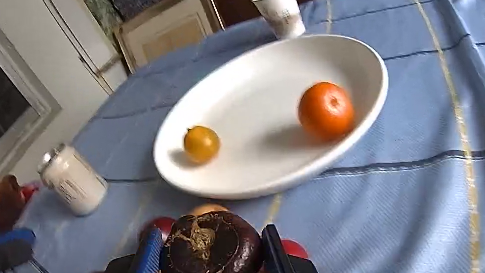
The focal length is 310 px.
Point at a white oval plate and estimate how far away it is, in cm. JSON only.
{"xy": [250, 96], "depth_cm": 37.6}
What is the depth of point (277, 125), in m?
0.306
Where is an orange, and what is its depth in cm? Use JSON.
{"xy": [325, 111], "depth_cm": 22.4}
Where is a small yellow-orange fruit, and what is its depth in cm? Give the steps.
Pixel: (201, 143)
Edges: (202, 125), (202, 165)
Span in pixels = 165 - 125 = 40 px
True span ≈ 4.0 cm
Distance from the camera = focal length * true span / span in pixels = 310 * 4.0 / 40 = 31.0 cm
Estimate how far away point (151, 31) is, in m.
1.478
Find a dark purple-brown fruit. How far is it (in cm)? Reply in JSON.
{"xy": [211, 262], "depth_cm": 11.4}
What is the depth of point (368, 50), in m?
0.266
